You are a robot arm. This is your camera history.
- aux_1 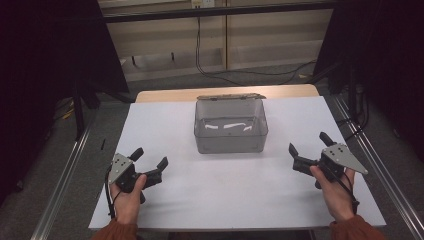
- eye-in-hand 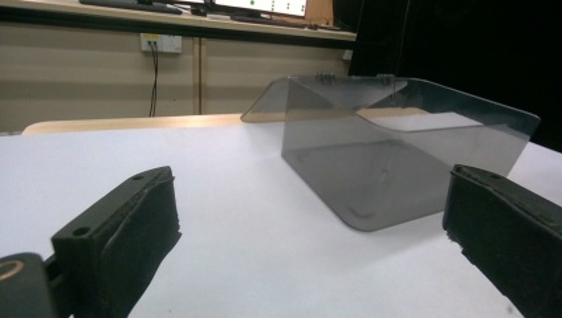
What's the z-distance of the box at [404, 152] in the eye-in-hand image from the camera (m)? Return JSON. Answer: {"value_m": 0.22}
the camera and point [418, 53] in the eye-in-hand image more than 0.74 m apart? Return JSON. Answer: {"value": true}
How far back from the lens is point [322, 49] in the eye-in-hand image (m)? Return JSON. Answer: {"value_m": 1.72}
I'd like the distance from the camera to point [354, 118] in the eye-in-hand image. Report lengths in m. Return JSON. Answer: {"value_m": 0.23}
